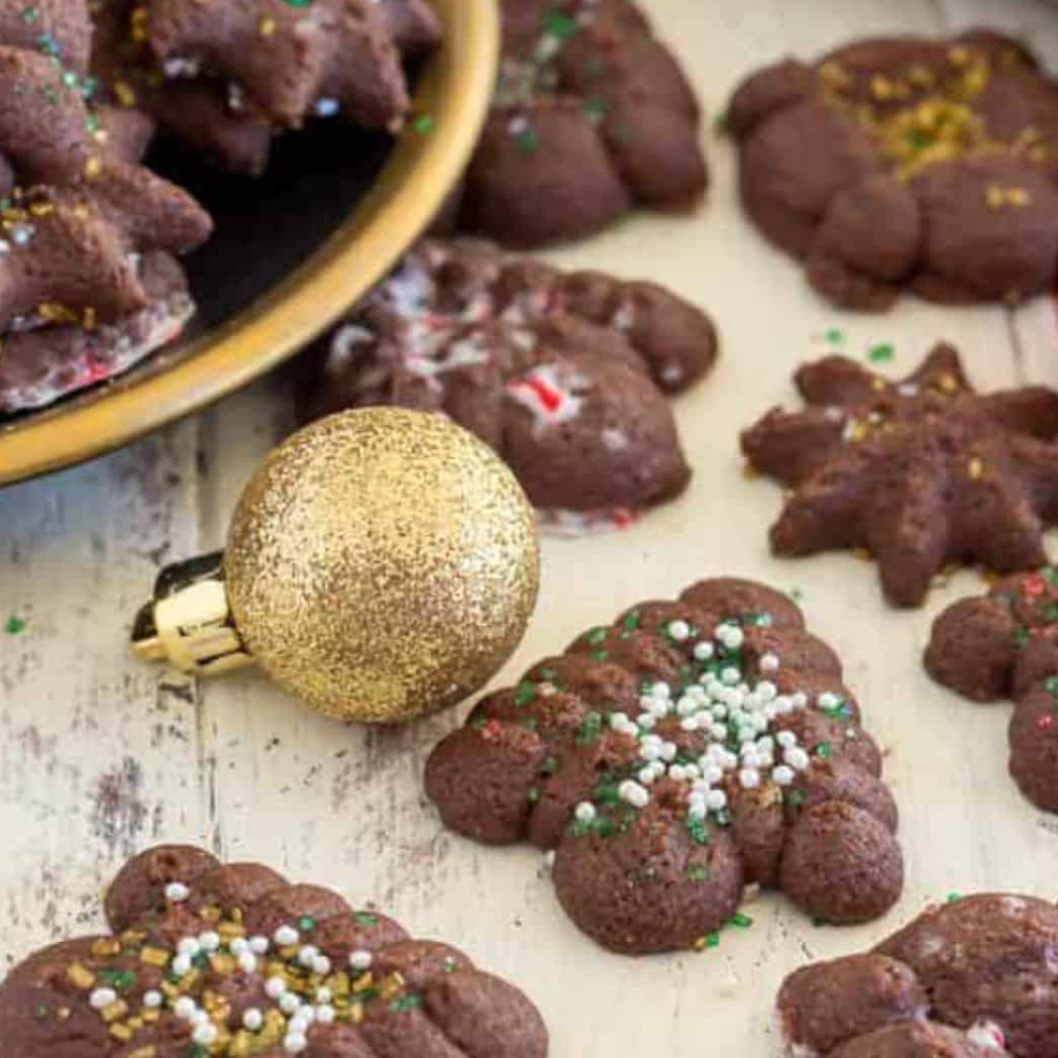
Operator: Less than 50 centimeters between the lens and the cookie with green sprinkles seen at <681, 770>? (Y/N)
Robot: Y
Operator: How much further away from here is the star-shaped chocolate cookie seen at <922, 471> than the tree-shaped chocolate cookie seen at <250, 1028>? In centimetres, please. Leave out the unit.
Robot: 5.9
Operator: How far is the gold glitter ornament seen at <360, 569> from where the picture was taken? In centimetres, please. Leave out the unit.
Robot: 38.2
Operator: Work out how far the point at <378, 984> is from the camera's viewpoint. In centimetres, please. Leave out the unit.
Robot: 36.8
Operator: Quick sanity check: the point at <356, 243> more than 22 centimeters out from the camera? (Y/N)
Robot: Y
Operator: Straight-line distance, the cookie with green sprinkles seen at <681, 770> to the tree-shaped chocolate cookie seen at <250, 1028>? In centimetres, please. Leave out the unit.
Robot: 5.2
Operator: How far away from the viewer does the point at <932, 669> sit? In centimetres, please. Leave out the unit.
Robot: 41.1
